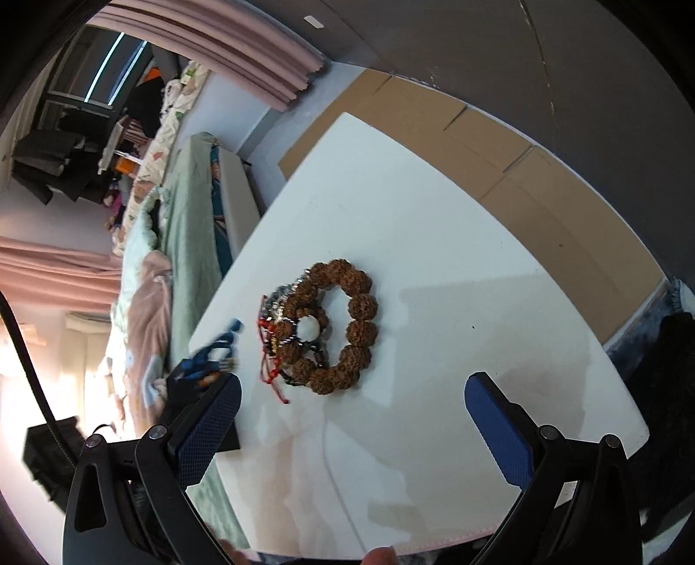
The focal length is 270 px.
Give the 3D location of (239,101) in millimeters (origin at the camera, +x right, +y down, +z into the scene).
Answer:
(-664, -1179, 1171)

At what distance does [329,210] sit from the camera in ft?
0.75

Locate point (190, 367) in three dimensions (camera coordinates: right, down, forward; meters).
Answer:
(-0.115, 0.048, 0.162)

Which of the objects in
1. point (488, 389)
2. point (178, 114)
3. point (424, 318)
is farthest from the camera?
point (178, 114)

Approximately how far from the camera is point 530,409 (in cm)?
10.7

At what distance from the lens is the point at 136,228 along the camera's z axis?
0.76 meters

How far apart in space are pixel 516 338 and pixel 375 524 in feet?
0.55

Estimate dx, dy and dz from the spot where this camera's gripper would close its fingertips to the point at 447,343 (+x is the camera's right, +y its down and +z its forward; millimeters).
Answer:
(54, -11, 17)

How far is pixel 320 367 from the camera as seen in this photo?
0.654 ft

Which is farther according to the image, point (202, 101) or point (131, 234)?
point (202, 101)

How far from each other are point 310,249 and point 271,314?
69 millimetres

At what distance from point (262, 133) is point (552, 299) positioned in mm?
1796

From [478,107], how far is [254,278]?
2.557ft

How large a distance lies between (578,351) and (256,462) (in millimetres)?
308

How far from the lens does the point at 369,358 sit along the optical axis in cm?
17.7

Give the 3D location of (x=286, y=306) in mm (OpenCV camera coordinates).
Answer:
(-51, 5, 206)

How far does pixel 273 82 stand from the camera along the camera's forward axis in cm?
105.2

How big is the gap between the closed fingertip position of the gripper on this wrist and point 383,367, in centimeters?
4.8

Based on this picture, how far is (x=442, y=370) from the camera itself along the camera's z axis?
0.14 metres

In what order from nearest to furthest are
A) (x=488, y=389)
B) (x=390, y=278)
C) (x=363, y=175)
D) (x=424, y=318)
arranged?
(x=488, y=389), (x=424, y=318), (x=390, y=278), (x=363, y=175)

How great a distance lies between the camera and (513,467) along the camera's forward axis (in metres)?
0.06

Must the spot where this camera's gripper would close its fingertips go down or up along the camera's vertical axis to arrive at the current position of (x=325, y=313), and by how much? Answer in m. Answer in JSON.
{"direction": "up", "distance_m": 0.025}

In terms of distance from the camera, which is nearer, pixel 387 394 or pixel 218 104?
pixel 387 394

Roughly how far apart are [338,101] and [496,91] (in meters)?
0.83

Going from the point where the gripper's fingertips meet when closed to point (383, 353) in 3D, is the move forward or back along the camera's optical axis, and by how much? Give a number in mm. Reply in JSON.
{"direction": "forward", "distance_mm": 44}

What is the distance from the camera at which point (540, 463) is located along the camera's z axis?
0.05 metres

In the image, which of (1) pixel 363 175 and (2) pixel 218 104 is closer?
(1) pixel 363 175
